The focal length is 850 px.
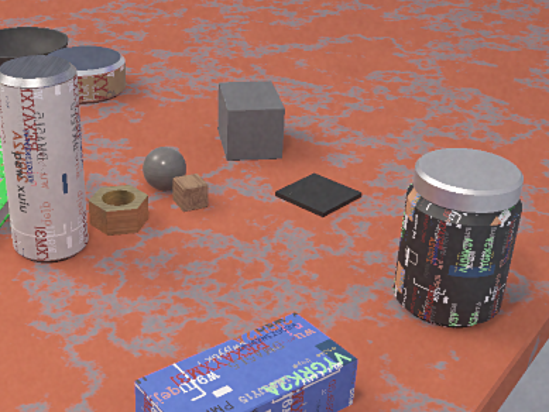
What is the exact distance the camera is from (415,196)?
51.7cm

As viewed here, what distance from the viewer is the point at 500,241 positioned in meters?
0.506

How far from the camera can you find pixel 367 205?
67.1 centimetres

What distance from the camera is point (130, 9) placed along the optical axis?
1131 mm

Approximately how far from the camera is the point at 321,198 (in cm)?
66.8

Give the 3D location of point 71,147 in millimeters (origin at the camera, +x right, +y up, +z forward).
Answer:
(-131, 38, 542)

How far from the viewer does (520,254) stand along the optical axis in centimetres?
61.7

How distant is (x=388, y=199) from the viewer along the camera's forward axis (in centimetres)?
68.1

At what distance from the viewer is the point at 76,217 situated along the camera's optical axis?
1.862ft

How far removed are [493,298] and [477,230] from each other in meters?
0.054

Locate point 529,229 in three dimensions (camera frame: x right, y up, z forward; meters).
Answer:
(0.185, -0.017, 0.650)

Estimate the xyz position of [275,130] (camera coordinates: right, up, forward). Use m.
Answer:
(0.001, 0.064, 0.724)

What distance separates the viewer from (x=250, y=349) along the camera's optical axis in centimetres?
45.3
